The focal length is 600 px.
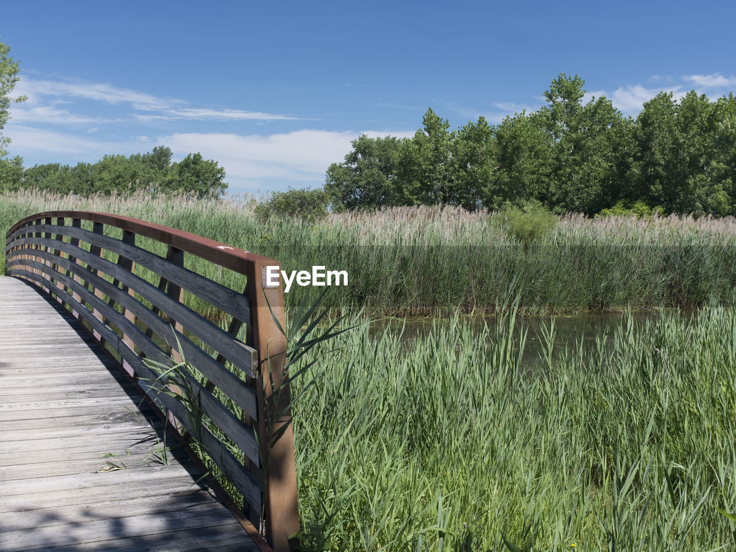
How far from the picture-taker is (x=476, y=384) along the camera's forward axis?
369 cm

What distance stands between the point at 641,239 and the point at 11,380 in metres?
13.2

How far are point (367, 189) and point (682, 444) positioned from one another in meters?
60.5

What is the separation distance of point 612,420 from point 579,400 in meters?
0.29

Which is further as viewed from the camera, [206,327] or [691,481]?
[691,481]

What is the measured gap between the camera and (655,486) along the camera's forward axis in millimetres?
2779

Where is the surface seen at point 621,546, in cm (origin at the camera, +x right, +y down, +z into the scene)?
(102, 109, 241)

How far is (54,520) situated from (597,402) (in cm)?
386

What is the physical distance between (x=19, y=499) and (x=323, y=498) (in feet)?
4.92

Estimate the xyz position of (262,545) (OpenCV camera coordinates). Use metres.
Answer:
(-0.45, 1.14, 2.54)

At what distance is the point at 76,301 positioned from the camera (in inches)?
278

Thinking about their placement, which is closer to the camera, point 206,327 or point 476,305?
point 206,327

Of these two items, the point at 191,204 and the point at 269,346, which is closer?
the point at 269,346

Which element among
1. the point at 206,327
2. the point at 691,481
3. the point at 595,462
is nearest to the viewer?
the point at 206,327

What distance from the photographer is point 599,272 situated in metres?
12.7

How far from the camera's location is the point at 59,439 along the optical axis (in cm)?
368

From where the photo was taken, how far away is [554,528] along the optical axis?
2.74 meters

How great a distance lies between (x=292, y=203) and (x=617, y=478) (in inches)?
521

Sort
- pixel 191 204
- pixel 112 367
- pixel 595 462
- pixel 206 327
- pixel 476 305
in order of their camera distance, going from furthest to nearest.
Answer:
pixel 191 204
pixel 476 305
pixel 112 367
pixel 595 462
pixel 206 327

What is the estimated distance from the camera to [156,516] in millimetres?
2776

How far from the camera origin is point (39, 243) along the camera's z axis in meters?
9.12

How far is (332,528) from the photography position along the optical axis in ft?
8.33

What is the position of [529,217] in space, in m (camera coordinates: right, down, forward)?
(3.90, -1.41, 14.53)
